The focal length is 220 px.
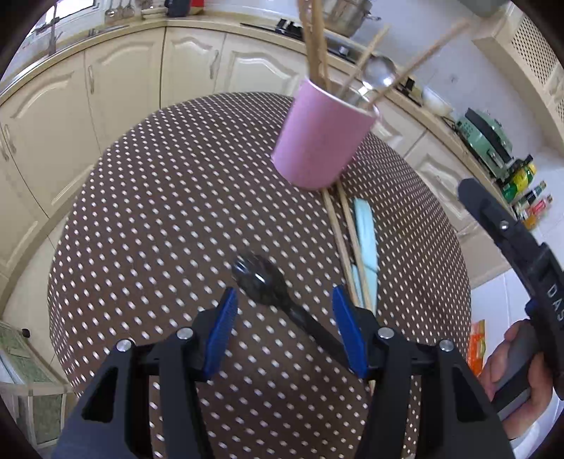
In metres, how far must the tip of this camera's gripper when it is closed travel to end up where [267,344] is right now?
0.048

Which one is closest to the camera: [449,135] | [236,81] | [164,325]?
[164,325]

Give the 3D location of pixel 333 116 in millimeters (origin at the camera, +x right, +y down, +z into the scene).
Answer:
(42, -101, 161)

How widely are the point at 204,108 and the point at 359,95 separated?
0.219 metres

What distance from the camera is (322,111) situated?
161 millimetres

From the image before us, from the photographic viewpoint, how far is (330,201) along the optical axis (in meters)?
0.232

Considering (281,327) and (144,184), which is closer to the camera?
(281,327)

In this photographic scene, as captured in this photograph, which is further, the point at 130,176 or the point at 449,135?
the point at 449,135

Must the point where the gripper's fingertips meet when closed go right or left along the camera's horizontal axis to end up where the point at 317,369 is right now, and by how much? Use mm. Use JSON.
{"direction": "right", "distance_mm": 26}

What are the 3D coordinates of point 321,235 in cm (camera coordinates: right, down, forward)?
(3.7, -0.1, 21.3)

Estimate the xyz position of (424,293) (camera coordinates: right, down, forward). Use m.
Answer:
(0.172, 0.069, 0.219)

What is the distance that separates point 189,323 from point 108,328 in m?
0.065

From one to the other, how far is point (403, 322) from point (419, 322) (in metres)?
0.028

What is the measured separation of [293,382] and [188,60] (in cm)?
114.7

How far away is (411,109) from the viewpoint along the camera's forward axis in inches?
19.75

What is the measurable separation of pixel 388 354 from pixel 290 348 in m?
0.100

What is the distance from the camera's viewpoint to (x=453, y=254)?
286mm

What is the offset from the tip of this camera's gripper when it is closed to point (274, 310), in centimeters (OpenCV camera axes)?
(-0.7, 2.2, 2.9)

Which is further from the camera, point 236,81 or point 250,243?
point 236,81

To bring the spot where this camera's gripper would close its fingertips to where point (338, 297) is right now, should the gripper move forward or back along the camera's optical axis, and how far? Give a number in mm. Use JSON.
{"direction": "back", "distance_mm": 22}

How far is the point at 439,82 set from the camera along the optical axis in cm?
69.1

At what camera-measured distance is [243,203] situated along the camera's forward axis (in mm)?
201

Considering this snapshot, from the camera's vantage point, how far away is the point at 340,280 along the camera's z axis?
19.2 cm

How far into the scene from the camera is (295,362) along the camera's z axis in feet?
0.468

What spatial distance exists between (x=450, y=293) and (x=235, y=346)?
0.291 m

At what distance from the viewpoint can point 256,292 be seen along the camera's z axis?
0.163 m

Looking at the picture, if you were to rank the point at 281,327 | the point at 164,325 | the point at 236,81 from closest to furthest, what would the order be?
the point at 164,325 < the point at 281,327 < the point at 236,81
